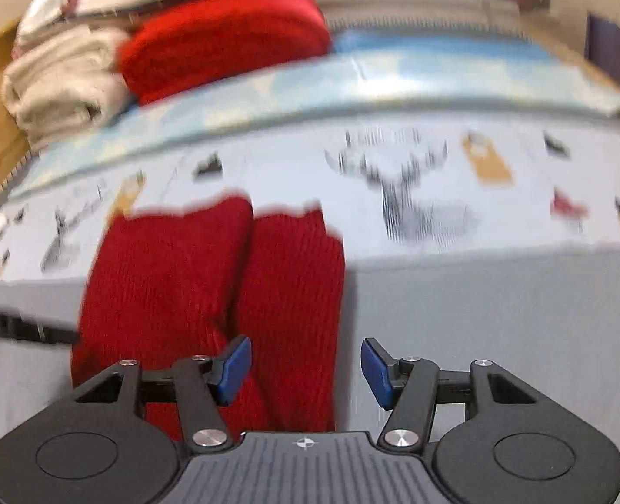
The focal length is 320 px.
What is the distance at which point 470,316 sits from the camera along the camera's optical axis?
0.932ft

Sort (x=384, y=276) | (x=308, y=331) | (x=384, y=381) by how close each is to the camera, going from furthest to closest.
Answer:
(x=384, y=276) > (x=308, y=331) > (x=384, y=381)

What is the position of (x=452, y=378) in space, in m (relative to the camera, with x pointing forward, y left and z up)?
(0.083, -0.042, -0.036)

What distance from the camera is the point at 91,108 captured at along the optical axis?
76.2 cm

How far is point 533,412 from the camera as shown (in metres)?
0.055

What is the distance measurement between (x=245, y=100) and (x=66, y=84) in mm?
639

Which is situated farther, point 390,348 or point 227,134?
point 227,134

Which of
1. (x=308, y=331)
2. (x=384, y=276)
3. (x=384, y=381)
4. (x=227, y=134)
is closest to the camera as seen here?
(x=384, y=381)

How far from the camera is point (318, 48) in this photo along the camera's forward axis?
70.7 cm

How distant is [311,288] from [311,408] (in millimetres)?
100

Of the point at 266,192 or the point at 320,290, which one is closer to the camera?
the point at 320,290

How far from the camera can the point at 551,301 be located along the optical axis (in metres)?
0.272

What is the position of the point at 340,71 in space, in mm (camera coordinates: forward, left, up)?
(673, -71, 423)

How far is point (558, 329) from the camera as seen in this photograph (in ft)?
0.825

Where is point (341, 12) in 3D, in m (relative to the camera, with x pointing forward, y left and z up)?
(0.996, -0.124, 0.923)

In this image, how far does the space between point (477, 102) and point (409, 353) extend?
0.530m

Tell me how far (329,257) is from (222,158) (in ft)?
1.053

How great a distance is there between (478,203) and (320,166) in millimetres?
228

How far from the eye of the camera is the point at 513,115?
1.628 feet

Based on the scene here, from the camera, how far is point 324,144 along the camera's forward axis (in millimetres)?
507

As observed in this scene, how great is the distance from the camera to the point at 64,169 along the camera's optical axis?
0.682 meters

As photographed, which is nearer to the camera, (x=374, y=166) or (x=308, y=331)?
(x=308, y=331)

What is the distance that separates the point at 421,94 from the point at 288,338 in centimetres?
54.2
